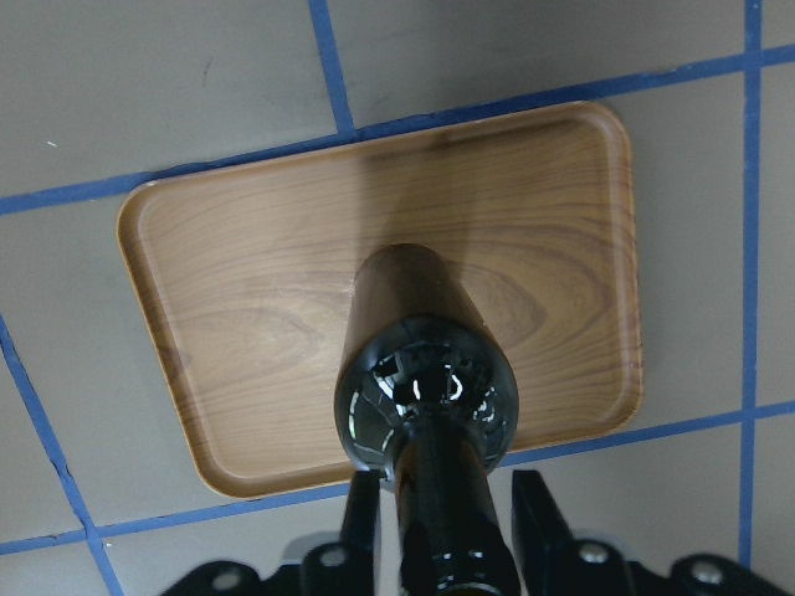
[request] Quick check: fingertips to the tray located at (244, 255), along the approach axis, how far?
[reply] 8.1in
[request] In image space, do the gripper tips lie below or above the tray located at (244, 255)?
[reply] below
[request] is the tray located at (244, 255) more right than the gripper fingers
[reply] nope
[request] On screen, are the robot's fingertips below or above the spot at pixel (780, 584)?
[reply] above
